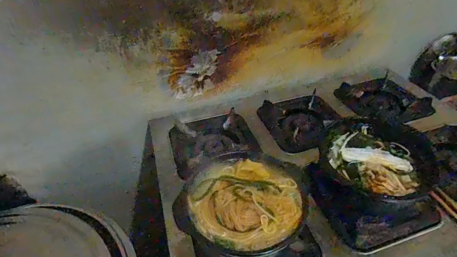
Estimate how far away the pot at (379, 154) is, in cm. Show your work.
Opposite edges: (324, 135), (434, 181)
Physical size ≈ 20.8 cm
Size in pixels = sqrt((434 - 324)^2 + (181 - 135)^2) = 119 px
Focal length ≈ 280 px
Depth = focal length * physical size / size in pixels = 280 * 20.8 / 119 = 48.9 cm
